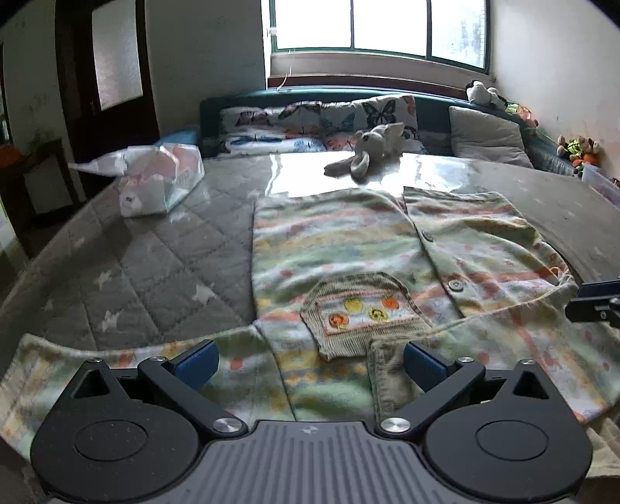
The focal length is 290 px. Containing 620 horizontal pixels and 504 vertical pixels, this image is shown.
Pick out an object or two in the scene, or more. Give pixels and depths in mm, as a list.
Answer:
- small patterned cardigan (348, 248): 251 mm
- grey plush toy (368, 154): 406 mm
- tissue pack (154, 182): 304 mm
- fruit-embroidered pocket (360, 310): 192 mm

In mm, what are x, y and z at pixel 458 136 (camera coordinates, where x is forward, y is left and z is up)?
(1507, -922, 867)

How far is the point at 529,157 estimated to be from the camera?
1497 mm

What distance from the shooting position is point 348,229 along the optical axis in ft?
0.90

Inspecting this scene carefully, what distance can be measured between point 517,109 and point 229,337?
2482mm

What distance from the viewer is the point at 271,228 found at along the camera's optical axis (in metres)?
0.27

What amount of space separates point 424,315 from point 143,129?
223.3 cm

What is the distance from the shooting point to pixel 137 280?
23.1cm

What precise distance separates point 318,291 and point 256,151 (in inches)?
51.56

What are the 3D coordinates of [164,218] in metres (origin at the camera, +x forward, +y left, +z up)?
(0.320, 0.183, 0.069)

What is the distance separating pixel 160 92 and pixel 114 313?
190.8 cm

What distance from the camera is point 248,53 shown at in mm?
1353

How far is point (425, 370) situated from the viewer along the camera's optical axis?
0.378ft

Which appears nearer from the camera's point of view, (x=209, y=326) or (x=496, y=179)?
(x=209, y=326)

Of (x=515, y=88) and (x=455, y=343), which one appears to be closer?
(x=455, y=343)

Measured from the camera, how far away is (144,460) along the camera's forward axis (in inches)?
1.61

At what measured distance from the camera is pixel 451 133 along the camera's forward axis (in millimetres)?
1535

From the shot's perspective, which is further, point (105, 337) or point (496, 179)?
point (496, 179)
